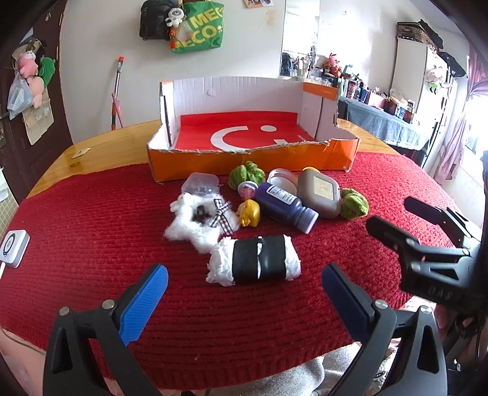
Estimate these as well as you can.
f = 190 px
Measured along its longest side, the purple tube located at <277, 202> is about 58mm.
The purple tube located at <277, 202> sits 158mm from the camera.
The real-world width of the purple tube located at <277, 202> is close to 26mm.
